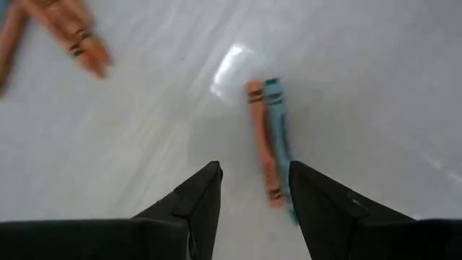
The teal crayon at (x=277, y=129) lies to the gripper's right.
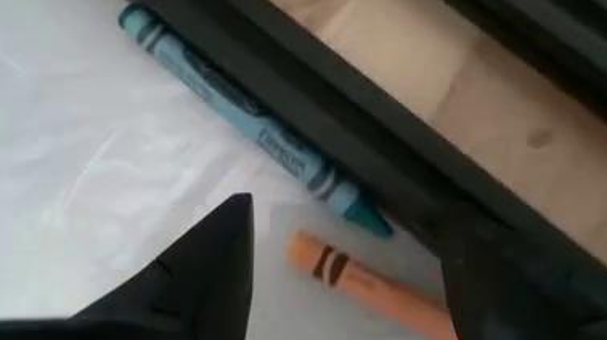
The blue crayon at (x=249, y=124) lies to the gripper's left.
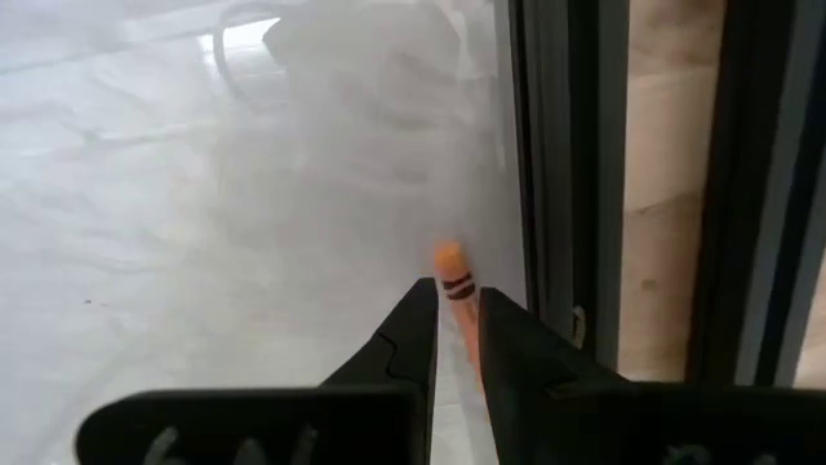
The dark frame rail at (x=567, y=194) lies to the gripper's right.
